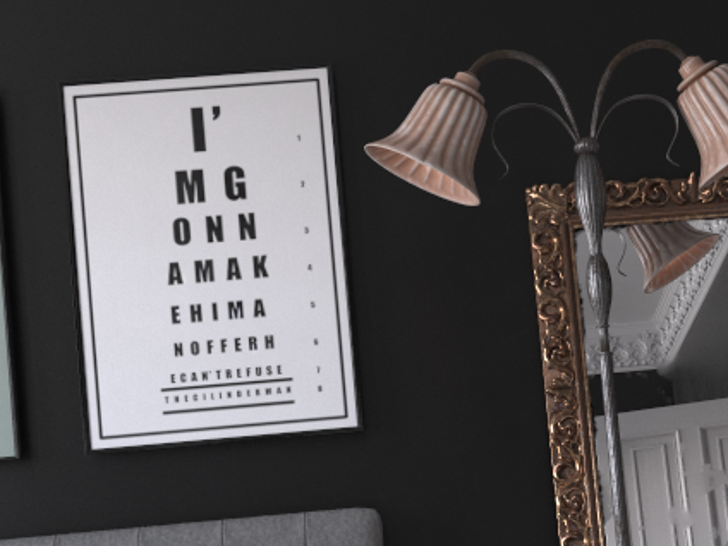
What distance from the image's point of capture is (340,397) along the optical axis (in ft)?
14.5

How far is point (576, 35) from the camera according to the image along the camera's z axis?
458 centimetres

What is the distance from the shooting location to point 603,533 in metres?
4.25

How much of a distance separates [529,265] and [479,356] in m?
0.31

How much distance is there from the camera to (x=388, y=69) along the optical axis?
15.1ft

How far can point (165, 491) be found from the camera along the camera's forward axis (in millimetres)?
4450

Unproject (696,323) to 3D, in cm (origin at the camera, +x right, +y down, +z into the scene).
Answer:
(97, 14, 437)

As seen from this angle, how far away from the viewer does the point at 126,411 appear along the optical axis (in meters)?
4.44

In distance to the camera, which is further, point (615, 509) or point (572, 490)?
point (572, 490)

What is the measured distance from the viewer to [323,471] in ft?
14.5

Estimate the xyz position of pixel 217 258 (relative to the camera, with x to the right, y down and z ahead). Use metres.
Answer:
(-0.42, -0.04, 4.49)

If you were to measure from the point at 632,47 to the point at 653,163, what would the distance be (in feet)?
2.31

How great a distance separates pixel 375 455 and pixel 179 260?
79cm

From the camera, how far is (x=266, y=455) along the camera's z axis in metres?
4.45

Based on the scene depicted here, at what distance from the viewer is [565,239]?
443 cm

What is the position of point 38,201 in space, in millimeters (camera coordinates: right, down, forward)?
(-932, -198, 4590)

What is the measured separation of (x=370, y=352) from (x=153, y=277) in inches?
25.7

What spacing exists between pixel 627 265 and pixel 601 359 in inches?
28.5

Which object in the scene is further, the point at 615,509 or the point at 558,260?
the point at 558,260

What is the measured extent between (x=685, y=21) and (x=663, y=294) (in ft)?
2.74
